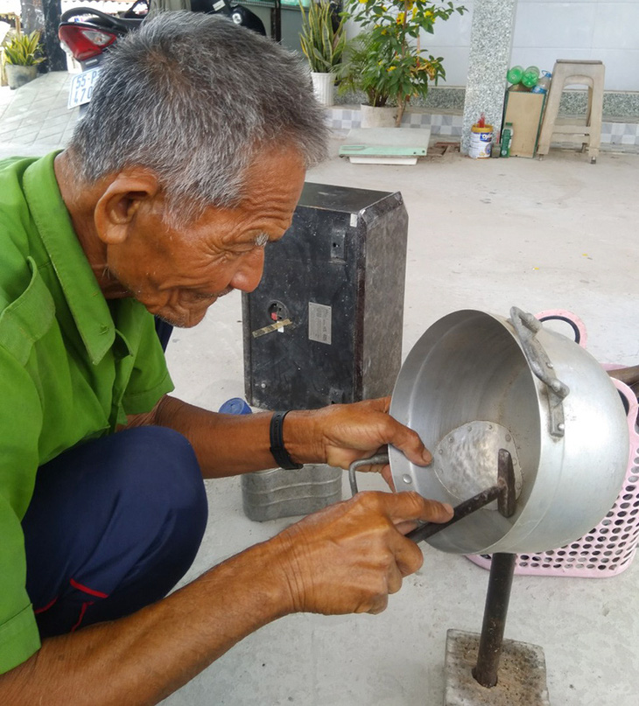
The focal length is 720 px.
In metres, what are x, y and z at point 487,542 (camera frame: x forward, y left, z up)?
(1.08, -0.25, -0.29)

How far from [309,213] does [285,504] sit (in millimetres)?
749

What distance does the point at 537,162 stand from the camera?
5.23 metres

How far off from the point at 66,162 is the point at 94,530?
56 centimetres

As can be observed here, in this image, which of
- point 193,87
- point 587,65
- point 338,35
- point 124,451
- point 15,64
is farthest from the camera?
point 15,64

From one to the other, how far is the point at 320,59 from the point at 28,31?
3.63 meters

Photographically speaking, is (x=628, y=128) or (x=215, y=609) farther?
(x=628, y=128)

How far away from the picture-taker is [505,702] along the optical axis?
1265 mm

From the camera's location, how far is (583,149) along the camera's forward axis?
554cm

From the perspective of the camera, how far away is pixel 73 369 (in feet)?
3.49

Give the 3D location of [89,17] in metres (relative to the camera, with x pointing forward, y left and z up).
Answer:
(3.99, 1.28, 1.87)

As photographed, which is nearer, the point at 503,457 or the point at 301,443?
the point at 503,457

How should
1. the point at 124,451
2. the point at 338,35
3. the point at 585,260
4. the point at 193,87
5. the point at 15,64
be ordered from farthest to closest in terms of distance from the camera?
the point at 15,64 > the point at 338,35 > the point at 585,260 > the point at 124,451 > the point at 193,87

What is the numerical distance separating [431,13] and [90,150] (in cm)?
498

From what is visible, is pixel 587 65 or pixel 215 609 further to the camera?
pixel 587 65

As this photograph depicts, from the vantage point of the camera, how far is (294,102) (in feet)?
3.06

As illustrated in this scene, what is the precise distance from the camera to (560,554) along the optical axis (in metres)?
1.57

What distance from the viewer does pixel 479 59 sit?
203 inches

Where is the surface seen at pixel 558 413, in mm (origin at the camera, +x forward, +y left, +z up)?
(874, -291, -74)

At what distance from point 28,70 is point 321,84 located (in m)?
3.35

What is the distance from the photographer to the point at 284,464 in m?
1.40

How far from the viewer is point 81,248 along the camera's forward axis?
1013mm

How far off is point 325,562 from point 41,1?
8161 millimetres
